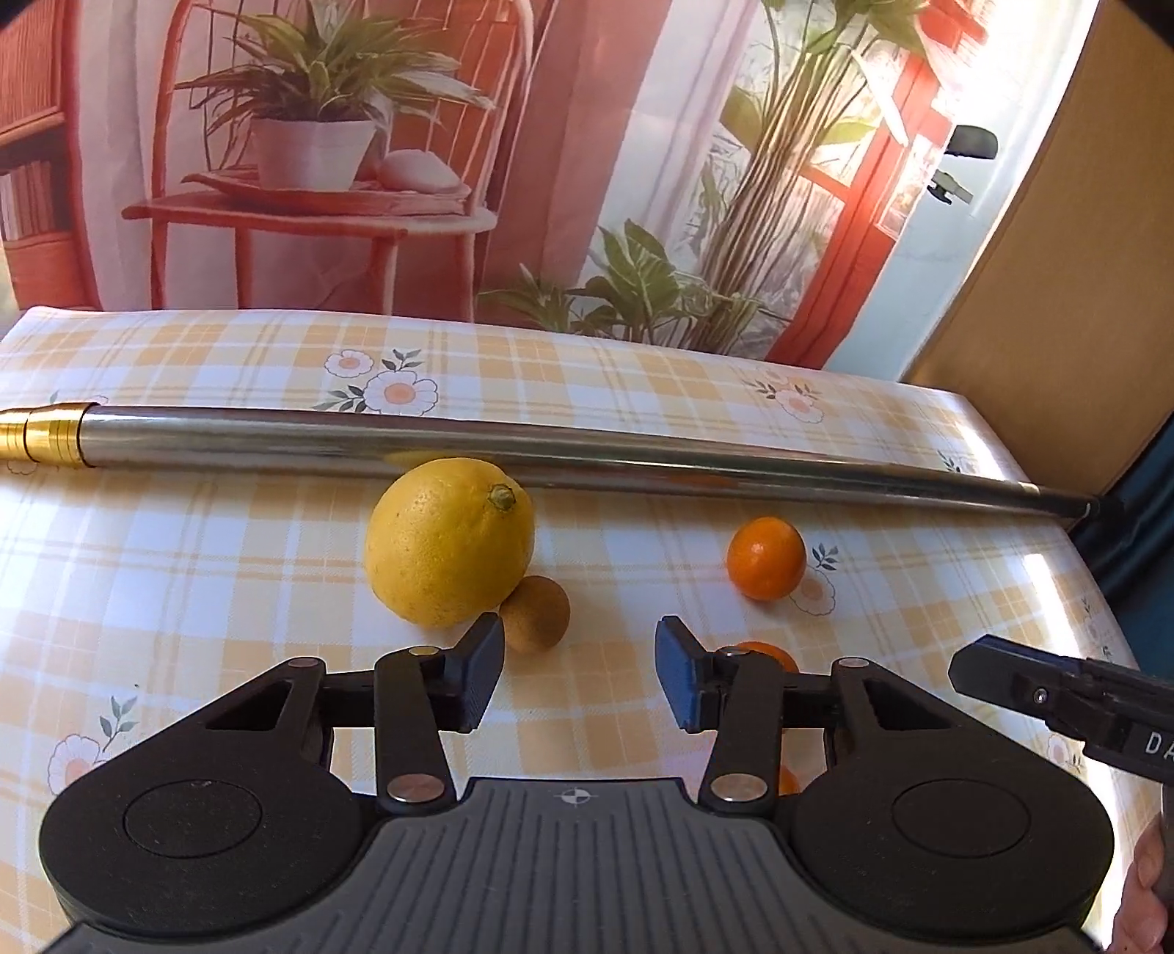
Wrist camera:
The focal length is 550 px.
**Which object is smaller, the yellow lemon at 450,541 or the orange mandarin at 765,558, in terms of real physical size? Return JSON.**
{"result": "orange mandarin"}

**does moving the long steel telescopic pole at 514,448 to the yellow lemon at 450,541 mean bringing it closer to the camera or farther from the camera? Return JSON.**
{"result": "closer"}

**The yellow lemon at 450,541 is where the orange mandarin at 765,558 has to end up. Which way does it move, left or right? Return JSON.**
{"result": "left"}

